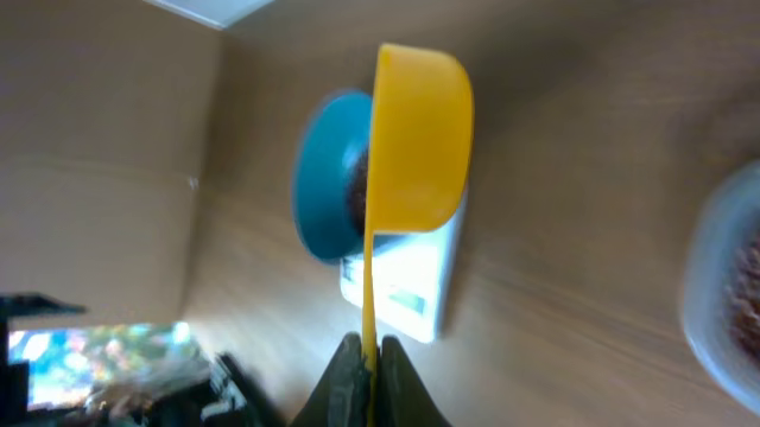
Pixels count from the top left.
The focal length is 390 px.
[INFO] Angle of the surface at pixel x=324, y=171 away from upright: 16 degrees
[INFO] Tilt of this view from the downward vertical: 49 degrees
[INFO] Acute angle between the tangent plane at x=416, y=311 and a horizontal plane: 8 degrees
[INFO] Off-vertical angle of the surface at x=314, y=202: 17 degrees
